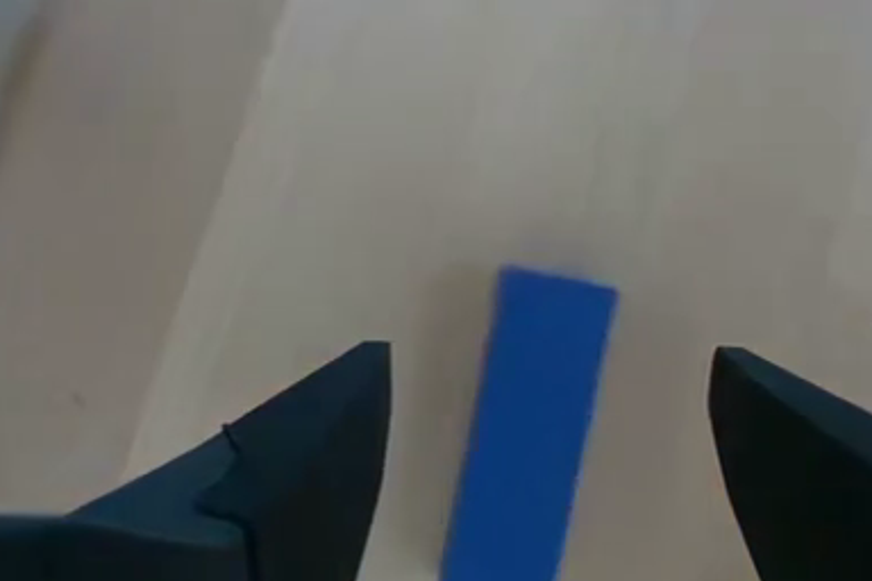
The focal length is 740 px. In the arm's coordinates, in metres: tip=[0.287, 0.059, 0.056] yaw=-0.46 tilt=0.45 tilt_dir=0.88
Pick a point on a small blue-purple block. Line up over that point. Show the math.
Small blue-purple block: pixel (532, 443)
Going straight down, the gripper lands at: (502, 357)
Gap right in the picture: about 0.006 m
Gap up in the picture: about -0.019 m
Picture right, in the arm's axes = (cos(yaw), sin(yaw)) = (cos(-0.46), sin(-0.46)) = (0.896, -0.444)
Picture up, in the arm's axes = (-sin(yaw), cos(yaw)) = (0.444, 0.896)
Move = gap right * picture right + gap up * picture up = 0.006 * (0.896, -0.444) + (-0.019) * (0.444, 0.896) = (-0.003, -0.020) m
Goal = tip + move = (0.287, 0.059) + (-0.003, -0.020) = (0.284, 0.039) m
Distance to move = sqrt((-0.003)^2 + (-0.020)^2) = 0.02022 m
Lined up already (within 0.02 m)? 0.02022 >= 0.02, so no
